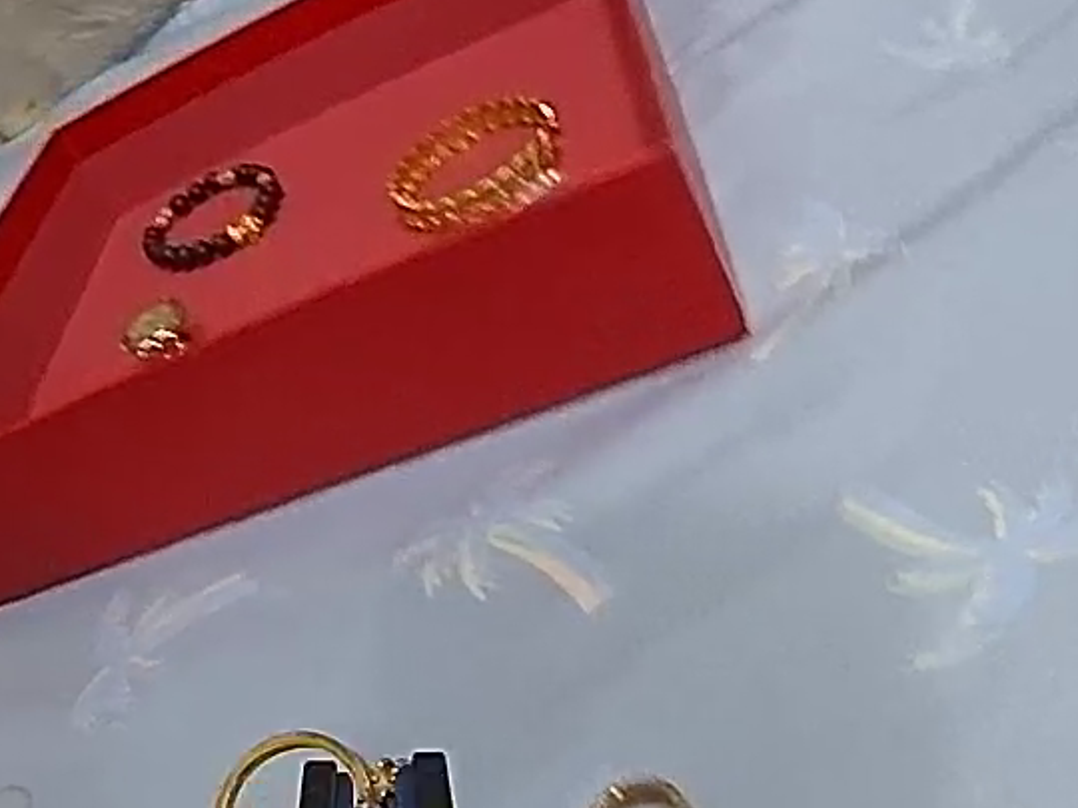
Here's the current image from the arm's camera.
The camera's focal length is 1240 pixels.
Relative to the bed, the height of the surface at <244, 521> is 0 centimeters.
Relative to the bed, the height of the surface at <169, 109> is 3 centimeters.
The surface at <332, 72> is 2 centimeters above the bed.
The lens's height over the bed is 16 centimeters.
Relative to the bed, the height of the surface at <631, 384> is 0 centimeters.
